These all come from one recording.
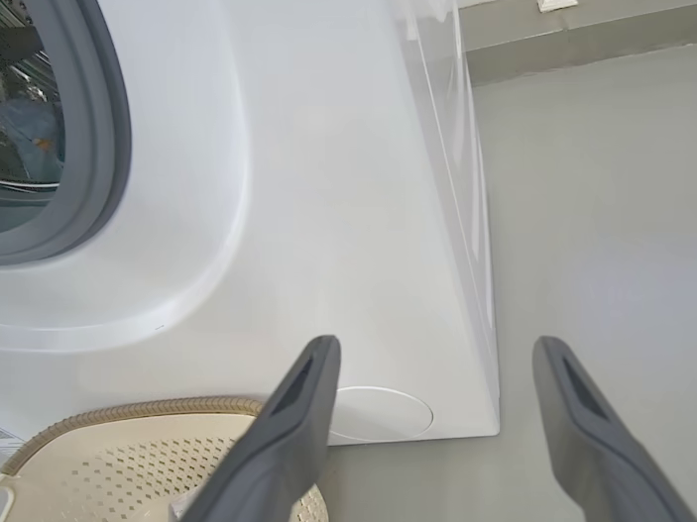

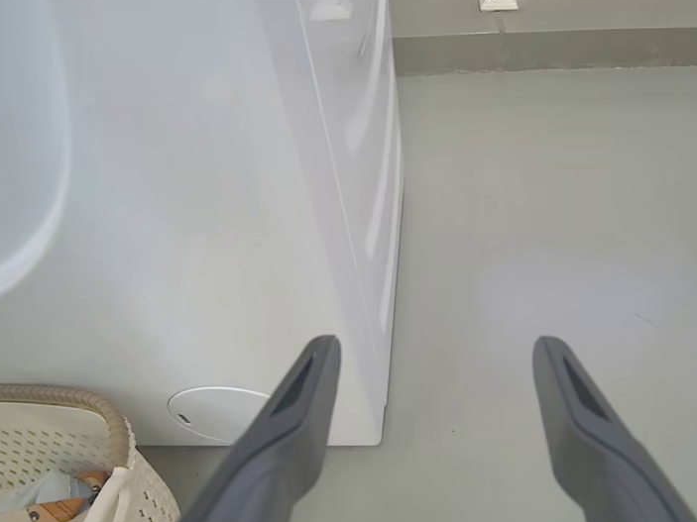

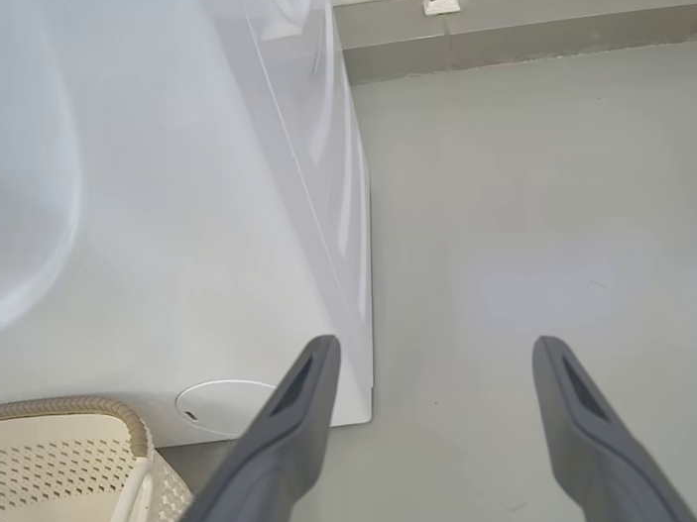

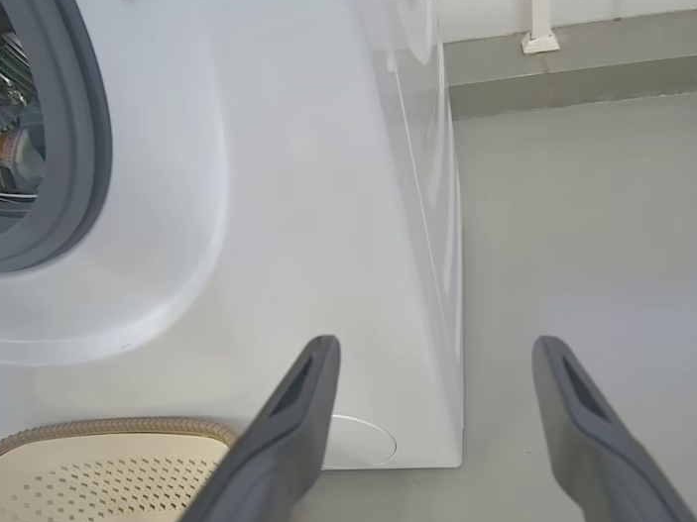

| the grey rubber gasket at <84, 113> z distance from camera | 0.26m. |
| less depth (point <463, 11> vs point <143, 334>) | Point <143, 334>. |
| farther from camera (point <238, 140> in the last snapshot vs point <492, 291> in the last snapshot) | Point <492, 291> in the last snapshot. |
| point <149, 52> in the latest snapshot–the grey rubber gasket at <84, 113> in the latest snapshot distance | 0.05m. |
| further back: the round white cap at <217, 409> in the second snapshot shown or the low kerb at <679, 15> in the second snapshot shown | The low kerb. |
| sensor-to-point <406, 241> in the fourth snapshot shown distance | 0.26m. |
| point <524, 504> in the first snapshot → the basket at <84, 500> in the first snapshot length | 0.42m. |
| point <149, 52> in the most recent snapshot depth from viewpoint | 0.23m. |
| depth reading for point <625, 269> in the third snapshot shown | 0.53m. |
